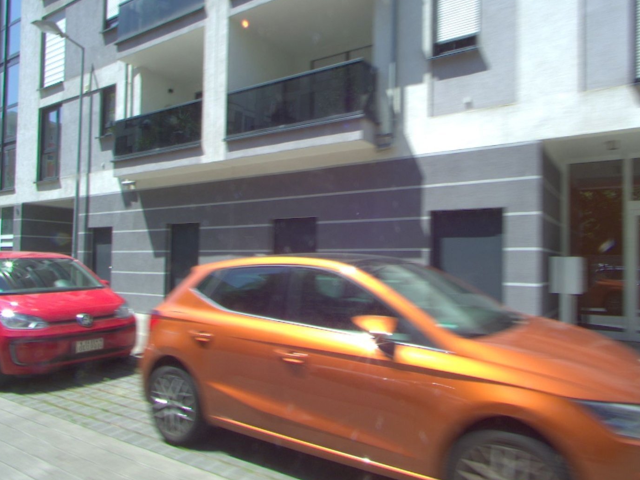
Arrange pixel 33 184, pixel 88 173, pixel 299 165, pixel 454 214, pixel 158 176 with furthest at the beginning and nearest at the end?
pixel 33 184 > pixel 88 173 > pixel 158 176 > pixel 299 165 > pixel 454 214

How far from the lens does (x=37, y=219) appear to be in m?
16.1

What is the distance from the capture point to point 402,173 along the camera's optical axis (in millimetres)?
7615

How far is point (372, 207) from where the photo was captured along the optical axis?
7.96 meters

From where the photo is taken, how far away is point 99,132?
1330cm

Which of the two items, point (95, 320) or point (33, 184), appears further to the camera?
point (33, 184)

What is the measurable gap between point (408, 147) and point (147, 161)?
639cm

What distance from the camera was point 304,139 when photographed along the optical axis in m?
8.20

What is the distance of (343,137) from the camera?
7.71 m

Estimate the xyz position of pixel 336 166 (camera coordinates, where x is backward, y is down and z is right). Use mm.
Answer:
(-8453, -1299, 315)

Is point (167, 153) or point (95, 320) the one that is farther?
point (167, 153)

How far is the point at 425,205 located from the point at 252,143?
363cm

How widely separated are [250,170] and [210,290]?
6.35 meters

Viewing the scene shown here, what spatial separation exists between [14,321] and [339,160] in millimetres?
5356

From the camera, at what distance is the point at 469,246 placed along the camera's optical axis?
23.1 ft

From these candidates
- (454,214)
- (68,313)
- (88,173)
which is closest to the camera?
(68,313)

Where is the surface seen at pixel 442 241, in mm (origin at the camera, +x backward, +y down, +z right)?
(-7256, 24, 2005)

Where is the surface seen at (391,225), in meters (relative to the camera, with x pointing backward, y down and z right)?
(-7.71, -0.23, 1.23)

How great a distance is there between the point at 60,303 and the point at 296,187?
15.0ft

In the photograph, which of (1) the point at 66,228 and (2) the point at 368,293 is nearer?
(2) the point at 368,293

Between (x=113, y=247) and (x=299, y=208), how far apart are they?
623 cm

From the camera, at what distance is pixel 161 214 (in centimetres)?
1145

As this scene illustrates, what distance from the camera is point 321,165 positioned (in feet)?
28.5
